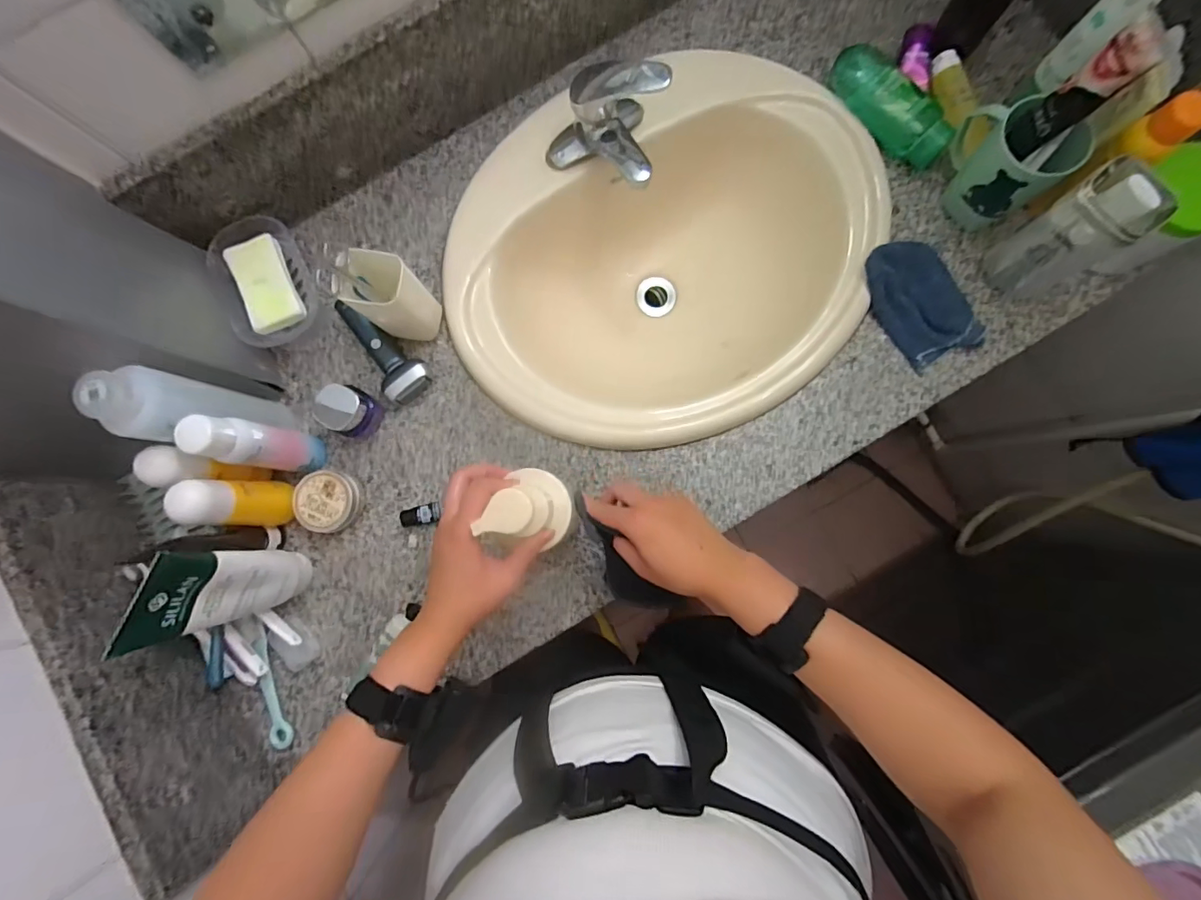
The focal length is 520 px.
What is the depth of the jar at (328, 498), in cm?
59.4
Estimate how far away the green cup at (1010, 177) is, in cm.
55.6
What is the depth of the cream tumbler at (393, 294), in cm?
57.0
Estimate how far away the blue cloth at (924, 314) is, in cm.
59.2
